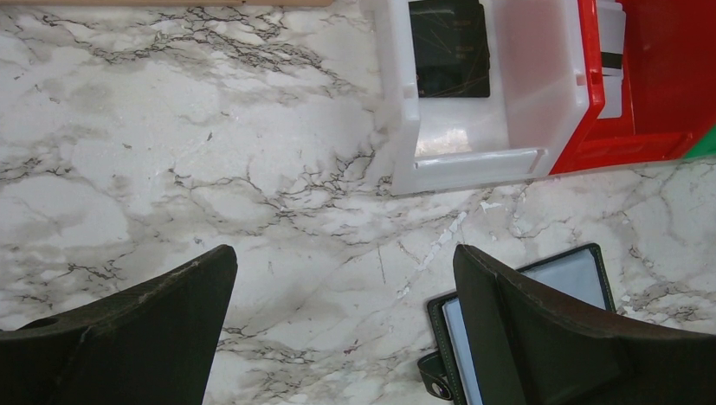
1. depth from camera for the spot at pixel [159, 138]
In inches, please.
10.5 in
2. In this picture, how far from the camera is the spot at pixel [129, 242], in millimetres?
262 mm
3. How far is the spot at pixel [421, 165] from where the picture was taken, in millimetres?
254 mm
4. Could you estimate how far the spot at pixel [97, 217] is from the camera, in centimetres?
25.9 cm
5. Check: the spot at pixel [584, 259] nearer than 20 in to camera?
Yes
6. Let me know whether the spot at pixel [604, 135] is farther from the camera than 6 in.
Yes
